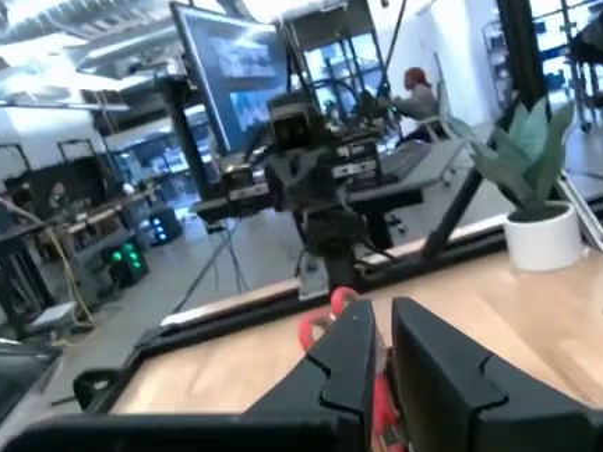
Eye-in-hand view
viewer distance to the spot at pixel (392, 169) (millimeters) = 1184
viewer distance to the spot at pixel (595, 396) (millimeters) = 358
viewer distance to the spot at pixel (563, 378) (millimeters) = 393
